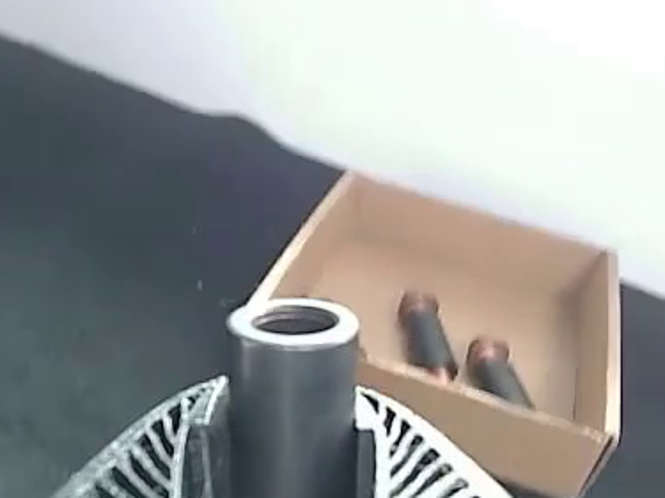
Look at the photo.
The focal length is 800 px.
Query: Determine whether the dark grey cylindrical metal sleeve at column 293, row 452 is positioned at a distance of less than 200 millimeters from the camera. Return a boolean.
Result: True
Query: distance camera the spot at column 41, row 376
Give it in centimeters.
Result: 36.2 centimeters.
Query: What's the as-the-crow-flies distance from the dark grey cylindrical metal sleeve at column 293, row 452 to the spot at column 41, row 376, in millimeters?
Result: 273 millimeters.
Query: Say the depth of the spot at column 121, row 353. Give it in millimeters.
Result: 384 millimeters.
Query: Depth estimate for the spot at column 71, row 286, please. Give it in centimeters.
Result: 42.2 centimeters.
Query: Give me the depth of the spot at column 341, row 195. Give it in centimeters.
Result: 43.0 centimeters.
